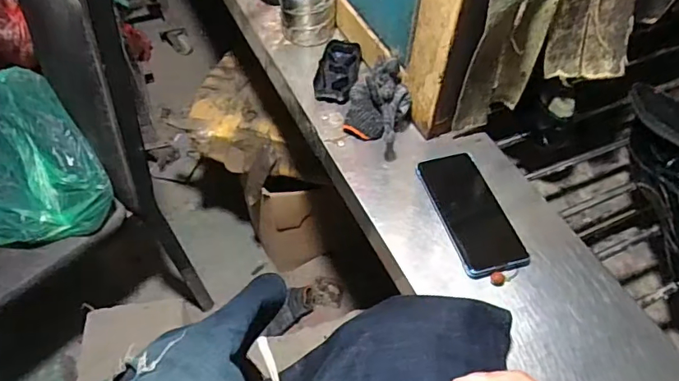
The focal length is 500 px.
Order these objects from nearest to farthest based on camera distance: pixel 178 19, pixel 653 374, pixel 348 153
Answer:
pixel 653 374, pixel 348 153, pixel 178 19

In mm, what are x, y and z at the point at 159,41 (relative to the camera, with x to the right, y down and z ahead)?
(-635, -528, 1765)

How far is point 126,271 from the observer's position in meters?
1.255

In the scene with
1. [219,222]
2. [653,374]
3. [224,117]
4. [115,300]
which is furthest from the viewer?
[219,222]

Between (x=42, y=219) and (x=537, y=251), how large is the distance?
74.4 centimetres

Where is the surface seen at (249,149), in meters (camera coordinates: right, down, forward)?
(-0.184, -0.083, 1.019)

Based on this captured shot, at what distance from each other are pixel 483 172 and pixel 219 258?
83.7cm

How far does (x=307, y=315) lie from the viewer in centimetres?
116.2

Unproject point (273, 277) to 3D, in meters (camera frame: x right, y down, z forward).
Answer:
(-0.074, 0.098, 0.557)

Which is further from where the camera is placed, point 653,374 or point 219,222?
point 219,222

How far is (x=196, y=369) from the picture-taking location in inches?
15.46

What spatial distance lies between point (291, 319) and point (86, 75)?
2.185ft

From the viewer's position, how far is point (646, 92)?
0.694 meters

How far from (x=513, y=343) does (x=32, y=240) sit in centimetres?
73.6

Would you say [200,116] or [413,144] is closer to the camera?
[413,144]

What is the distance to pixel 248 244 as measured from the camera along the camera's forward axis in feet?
4.347

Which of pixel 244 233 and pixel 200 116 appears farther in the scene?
pixel 244 233

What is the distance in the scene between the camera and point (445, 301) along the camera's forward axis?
1.536 ft

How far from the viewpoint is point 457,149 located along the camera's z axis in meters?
0.641

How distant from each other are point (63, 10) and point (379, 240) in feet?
1.689

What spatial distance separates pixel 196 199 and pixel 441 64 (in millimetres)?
1017

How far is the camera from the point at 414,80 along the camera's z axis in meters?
0.631

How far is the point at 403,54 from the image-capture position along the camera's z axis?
0.634 meters
